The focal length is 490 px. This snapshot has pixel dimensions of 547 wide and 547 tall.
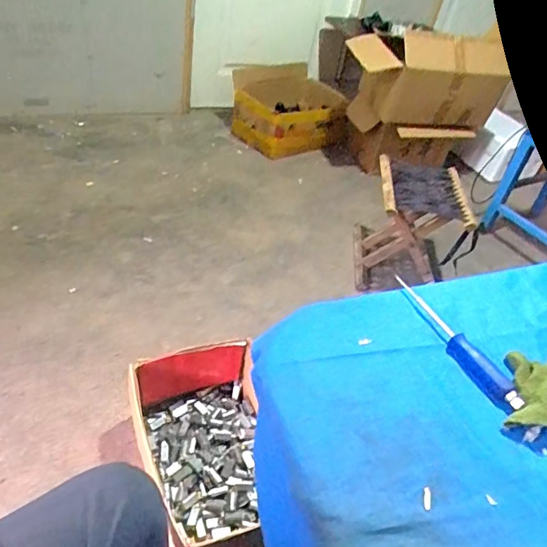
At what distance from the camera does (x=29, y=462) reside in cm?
98.3

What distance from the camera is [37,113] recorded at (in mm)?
2007

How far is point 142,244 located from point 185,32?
0.984 m

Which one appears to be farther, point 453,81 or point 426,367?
point 453,81

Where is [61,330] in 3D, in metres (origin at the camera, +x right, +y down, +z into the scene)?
(-0.544, 0.147, 1.262)

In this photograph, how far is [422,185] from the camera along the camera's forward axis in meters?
1.514

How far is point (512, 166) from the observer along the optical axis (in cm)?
180.5

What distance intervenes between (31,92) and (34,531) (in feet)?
7.598

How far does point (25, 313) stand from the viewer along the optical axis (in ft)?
4.177

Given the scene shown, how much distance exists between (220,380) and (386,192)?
28.04 inches

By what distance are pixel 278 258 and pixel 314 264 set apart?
143 millimetres

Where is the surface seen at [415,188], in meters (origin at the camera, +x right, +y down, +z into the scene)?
(0.427, -0.255, 1.483)

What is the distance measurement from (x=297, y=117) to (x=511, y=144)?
881 millimetres

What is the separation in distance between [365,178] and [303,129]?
1.097ft

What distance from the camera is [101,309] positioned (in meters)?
1.341

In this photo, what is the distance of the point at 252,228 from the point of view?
1.703 m

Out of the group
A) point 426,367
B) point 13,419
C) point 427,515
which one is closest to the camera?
point 427,515

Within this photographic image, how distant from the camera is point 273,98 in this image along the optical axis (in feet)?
8.407

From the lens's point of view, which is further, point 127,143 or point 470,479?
point 127,143

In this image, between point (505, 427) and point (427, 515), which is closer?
point (427, 515)

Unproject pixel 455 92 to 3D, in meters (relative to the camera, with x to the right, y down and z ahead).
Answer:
(0.704, -0.701, 1.906)

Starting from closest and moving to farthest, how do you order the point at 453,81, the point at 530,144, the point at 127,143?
the point at 530,144, the point at 453,81, the point at 127,143

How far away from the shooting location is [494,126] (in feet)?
6.986
